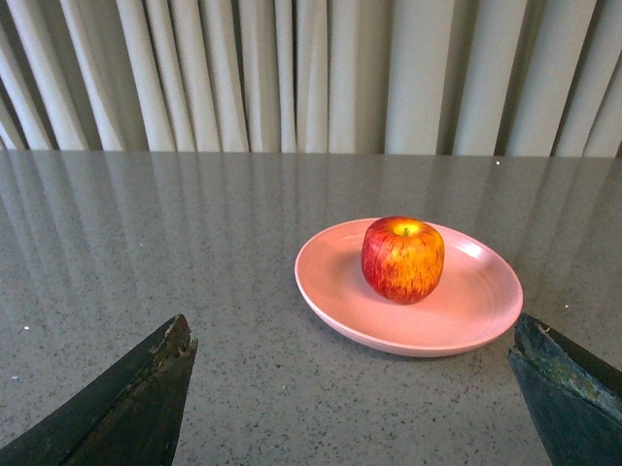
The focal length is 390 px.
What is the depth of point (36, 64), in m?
0.662
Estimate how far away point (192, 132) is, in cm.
73.2
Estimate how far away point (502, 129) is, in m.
0.730
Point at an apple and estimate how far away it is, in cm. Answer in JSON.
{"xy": [402, 254], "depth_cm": 30.6}
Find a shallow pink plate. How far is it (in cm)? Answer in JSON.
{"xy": [473, 305], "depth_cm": 33.6}
